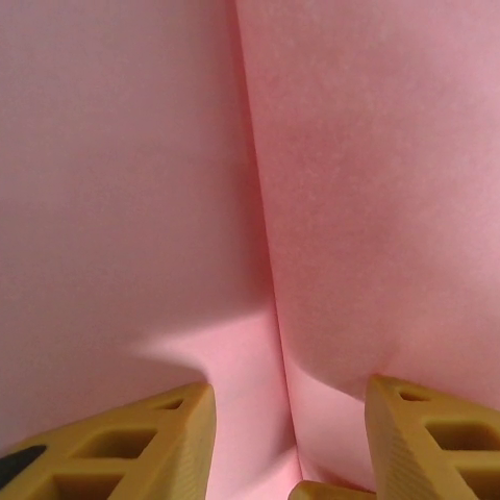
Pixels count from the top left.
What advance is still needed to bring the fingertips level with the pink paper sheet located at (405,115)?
5 mm
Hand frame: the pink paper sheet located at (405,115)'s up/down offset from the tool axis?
up 62 mm
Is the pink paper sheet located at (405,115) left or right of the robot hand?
right
